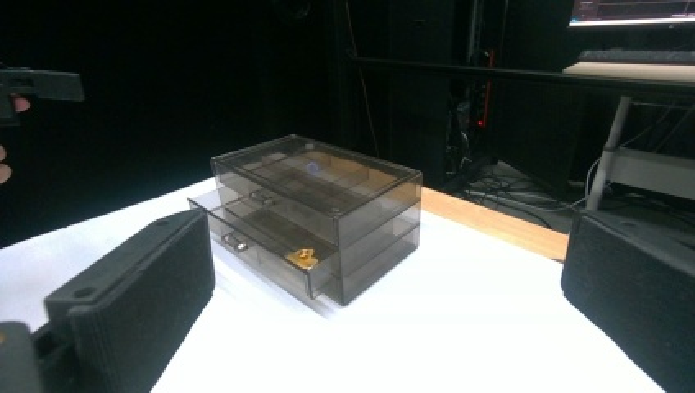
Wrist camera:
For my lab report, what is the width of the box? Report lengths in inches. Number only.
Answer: 10.1
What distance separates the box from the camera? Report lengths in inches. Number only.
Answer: 12.9
